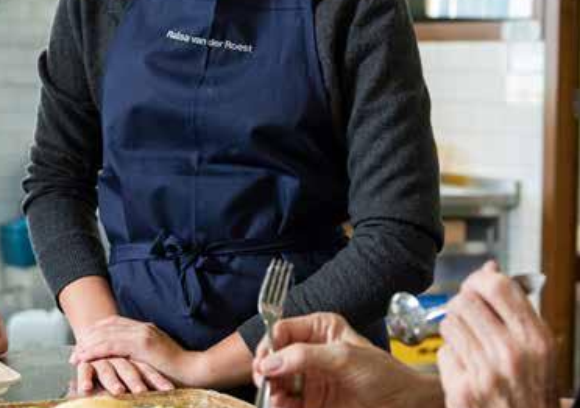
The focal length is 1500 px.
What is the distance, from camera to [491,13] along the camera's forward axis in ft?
19.8

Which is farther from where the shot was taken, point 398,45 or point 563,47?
point 563,47

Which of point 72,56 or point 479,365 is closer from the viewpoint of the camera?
point 479,365

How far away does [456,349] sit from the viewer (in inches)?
54.8

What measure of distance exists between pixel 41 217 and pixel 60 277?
12 cm

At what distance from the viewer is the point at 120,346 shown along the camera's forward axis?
198cm

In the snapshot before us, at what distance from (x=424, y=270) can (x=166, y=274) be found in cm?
37

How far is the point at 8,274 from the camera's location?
24.9ft

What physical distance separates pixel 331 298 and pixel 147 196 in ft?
1.05

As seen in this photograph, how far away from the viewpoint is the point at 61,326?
666 cm

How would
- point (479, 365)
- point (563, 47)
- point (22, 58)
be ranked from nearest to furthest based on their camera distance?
point (479, 365), point (563, 47), point (22, 58)

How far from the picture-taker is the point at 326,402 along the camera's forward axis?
1674mm

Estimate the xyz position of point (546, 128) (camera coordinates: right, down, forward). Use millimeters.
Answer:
(923, -274, 5469)

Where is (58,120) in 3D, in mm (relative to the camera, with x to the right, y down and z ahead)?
(-360, -130, 2320)

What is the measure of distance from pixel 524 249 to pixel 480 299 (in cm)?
423

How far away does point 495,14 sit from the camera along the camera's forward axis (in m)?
6.03

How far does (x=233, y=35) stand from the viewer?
2176 millimetres

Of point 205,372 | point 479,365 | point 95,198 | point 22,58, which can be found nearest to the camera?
point 479,365

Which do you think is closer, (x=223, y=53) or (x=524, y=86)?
(x=223, y=53)

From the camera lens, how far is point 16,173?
769 centimetres

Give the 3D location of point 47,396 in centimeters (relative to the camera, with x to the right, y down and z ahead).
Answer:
(-32, 25, 196)

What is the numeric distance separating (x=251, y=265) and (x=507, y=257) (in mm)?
3604

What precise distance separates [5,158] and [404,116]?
5.73 metres
